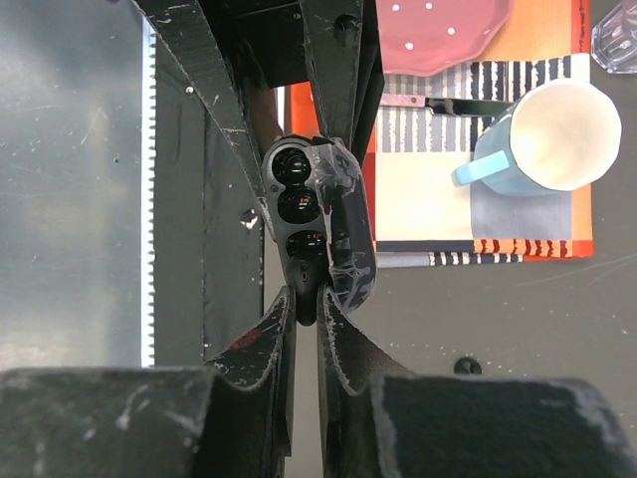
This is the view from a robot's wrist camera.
- pixel 372,202 → pixel 279,27 length (cm): 26.3
- estimated 3D distance, pixel 450,309 to pixel 445,167 (cm): 14.6
- foreground pick, pixel 279,27 vs pixel 445,167: pixel 279,27
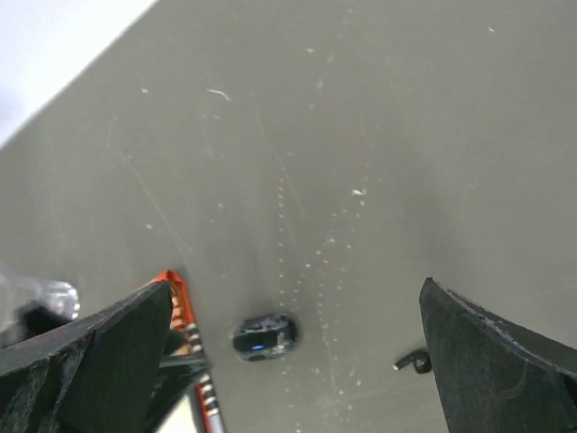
- pixel 65,90 → pixel 499,310 length (cm): 68.5
- estimated 3D distance, pixel 118,414 to pixel 126,80 (cm): 57.1
- foreground pick, pixel 499,310 vs pixel 118,414: pixel 118,414
